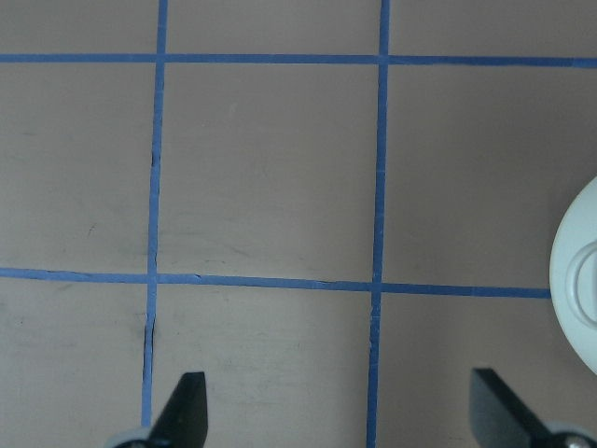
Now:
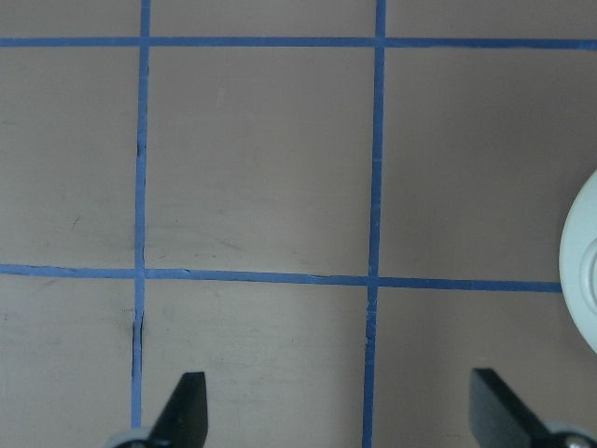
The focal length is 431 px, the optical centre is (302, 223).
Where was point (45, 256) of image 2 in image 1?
[61, 261]
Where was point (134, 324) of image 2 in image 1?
[146, 327]
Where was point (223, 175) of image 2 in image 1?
[233, 184]
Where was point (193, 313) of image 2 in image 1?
[203, 317]
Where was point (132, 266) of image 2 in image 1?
[145, 271]
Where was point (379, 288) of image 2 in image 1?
[382, 294]
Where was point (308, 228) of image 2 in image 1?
[314, 235]
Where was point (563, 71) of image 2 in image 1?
[557, 88]
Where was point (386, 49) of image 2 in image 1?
[389, 66]
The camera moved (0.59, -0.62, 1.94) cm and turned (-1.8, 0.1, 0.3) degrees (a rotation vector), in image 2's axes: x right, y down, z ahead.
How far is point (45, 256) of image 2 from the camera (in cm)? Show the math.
In image 1: (61, 261)
Lens distortion: small
Corrected for the turn = (61, 261) rotated by (1.8, -0.1, -0.3) degrees = (61, 249)
Disparity in x = 61 - 45 = 16 px
Pixels from centre = 61 - 302 = -241 px
Depth = (focal length * move right - pixels from centre * move ahead) / disparity = (431 * 0.59 - (-241) * 1.94) / 16 = (254.29 - (-467.54)) / 16 = 721.83 / 16 = 45.1 cm
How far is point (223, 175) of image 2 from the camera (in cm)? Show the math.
In image 1: (233, 184)
Lens distortion: small
Corrected for the turn = (233, 184) rotated by (1.8, -0.1, -0.3) degrees = (232, 171)
Disparity in x = 232 - 223 = 9 px, too small to triangulate
Depth ≈ 44.3 cm
